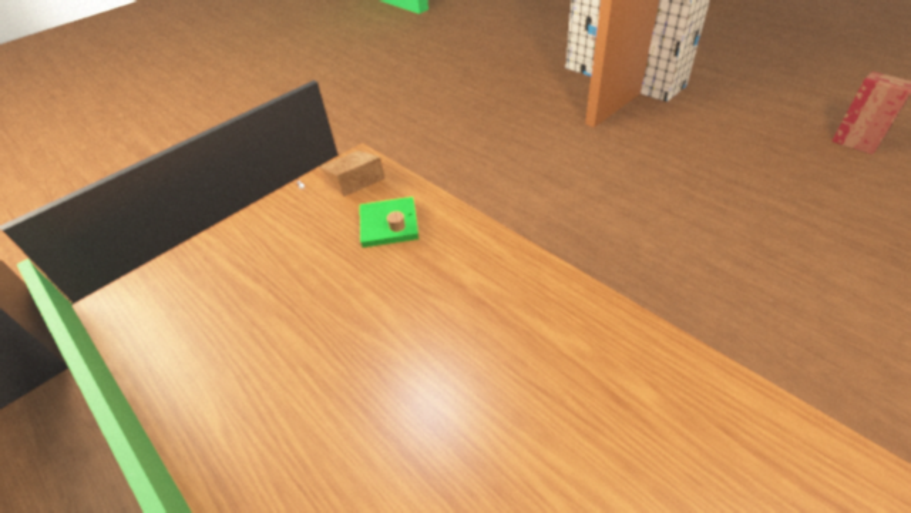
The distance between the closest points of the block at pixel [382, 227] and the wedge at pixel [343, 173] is 7.6 cm.
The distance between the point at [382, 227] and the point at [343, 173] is 18.8 cm.
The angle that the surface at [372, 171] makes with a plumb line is 0 deg.
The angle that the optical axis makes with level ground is 46 deg.
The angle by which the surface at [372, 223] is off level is 0 deg.
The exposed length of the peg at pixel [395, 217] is 2.9 cm.
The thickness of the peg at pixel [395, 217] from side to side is 3.7 cm.
